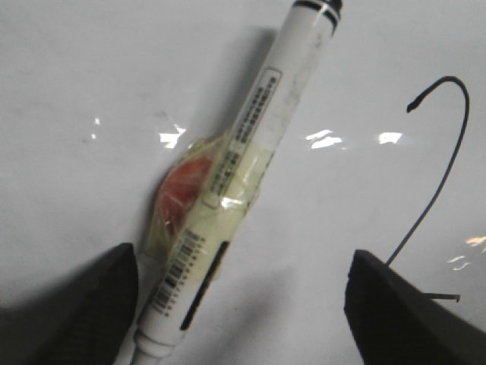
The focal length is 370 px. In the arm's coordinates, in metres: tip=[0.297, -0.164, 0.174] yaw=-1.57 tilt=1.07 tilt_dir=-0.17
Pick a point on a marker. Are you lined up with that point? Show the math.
Marker: pixel (250, 144)
Spot straight below the gripper: (219, 300)
Gap right in the picture ≈ -0.010 m, after correcting for the viewing angle (in raw pixels, the point is right of the landing spot)
Gap up in the picture ≈ 0.021 m
Picture right, in the arm's axes = (cos(yaw), sin(yaw)) = (cos(-1.57), sin(-1.57)) = (0.001, -1.000)
Picture up, in the arm's axes = (-sin(yaw), cos(yaw)) = (1.000, 0.001)
Move = gap right * picture right + gap up * picture up = -0.010 * (0.001, -1.000) + 0.021 * (1.000, 0.001) = (0.021, 0.010) m
Target = tip + move = (0.297, -0.164) + (0.021, 0.010) = (0.318, -0.154) m
Distance to move = sqrt(0.021^2 + 0.010^2) = 0.023 m
Lined up (within 0.02 m)? 0.023 >= 0.02, so no
